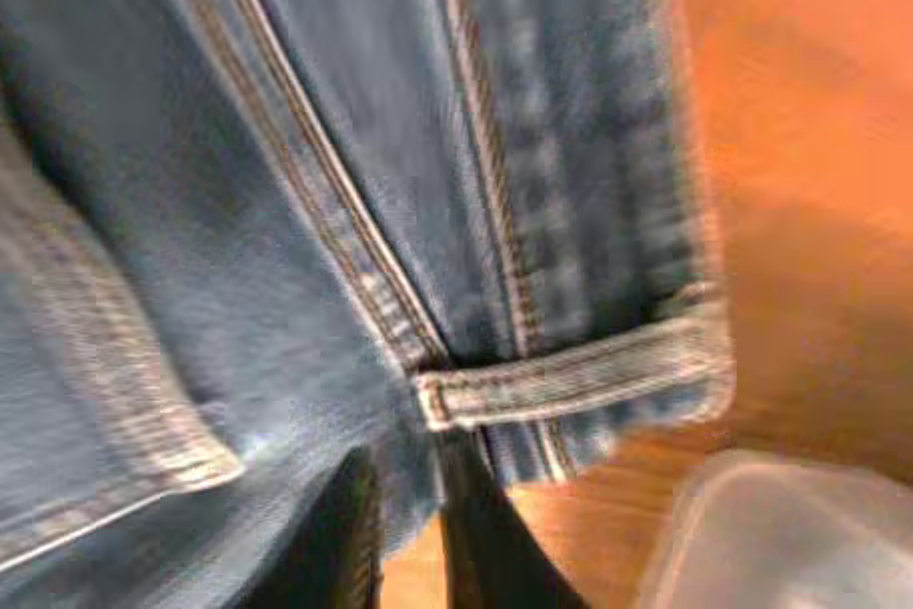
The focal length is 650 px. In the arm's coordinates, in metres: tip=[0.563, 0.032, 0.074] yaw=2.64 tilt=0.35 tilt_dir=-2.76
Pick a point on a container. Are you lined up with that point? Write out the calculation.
Container: pixel (837, 527)
Spot straight below the gripper: (349, 324)
Gap right in the picture ≈ 0.165 m
Gap up in the picture ≈ -0.082 m
Picture right, in the arm's axes = (cos(yaw), sin(yaw)) = (cos(2.64), sin(2.64)) = (-0.877, 0.481)
Picture up, in the arm's axes = (-sin(yaw), cos(yaw)) = (-0.481, -0.877)
Move = gap right * picture right + gap up * picture up = 0.165 * (-0.877, 0.481) + (-0.082) * (-0.481, -0.877) = (-0.105, 0.151) m
Goal = tip + move = (0.563, 0.032) + (-0.105, 0.151) = (0.458, 0.183) m
Distance to move = sqrt((-0.105)^2 + 0.151^2) = 0.184 m
Lined up (within 0.02 m)? 0.184 >= 0.02, so no
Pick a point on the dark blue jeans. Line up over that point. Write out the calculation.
Dark blue jeans: pixel (177, 187)
Spot straight below the gripper: (349, 324)
Gap right in the picture ≈ -0.040 m
Gap up in the picture ≈ 0.036 m
Picture right, in the arm's axes = (cos(yaw), sin(yaw)) = (cos(2.64), sin(2.64)) = (-0.877, 0.481)
Picture up, in the arm's axes = (-sin(yaw), cos(yaw)) = (-0.481, -0.877)
Move = gap right * picture right + gap up * picture up = -0.040 * (-0.877, 0.481) + 0.036 * (-0.481, -0.877) = (0.018, -0.051) m
Goal = tip + move = (0.563, 0.032) + (0.018, -0.051) = (0.581, -0.019) m
Distance to move = sqrt(0.018^2 + (-0.051)^2) = 0.054 m
Lined up to begin with (within 0.02 m)? 0.054 >= 0.02, so no
